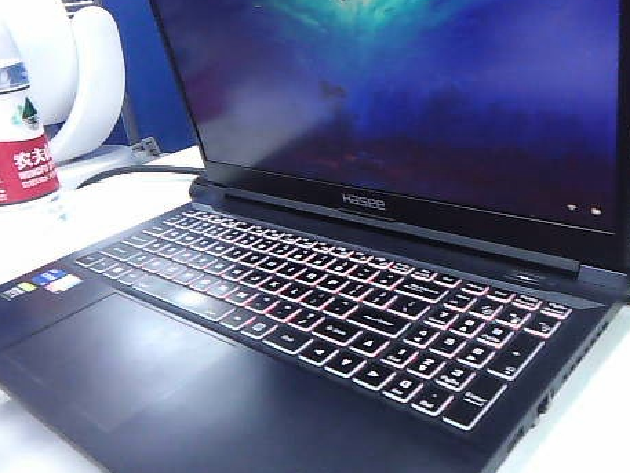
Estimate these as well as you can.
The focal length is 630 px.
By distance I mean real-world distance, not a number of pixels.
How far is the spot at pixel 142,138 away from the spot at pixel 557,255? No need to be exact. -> 85 cm
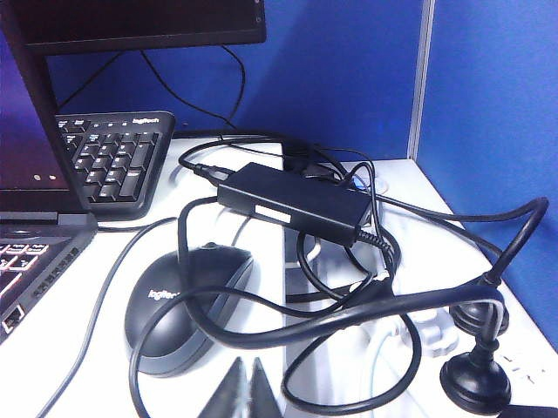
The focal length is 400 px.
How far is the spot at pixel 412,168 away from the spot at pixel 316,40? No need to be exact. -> 22 cm
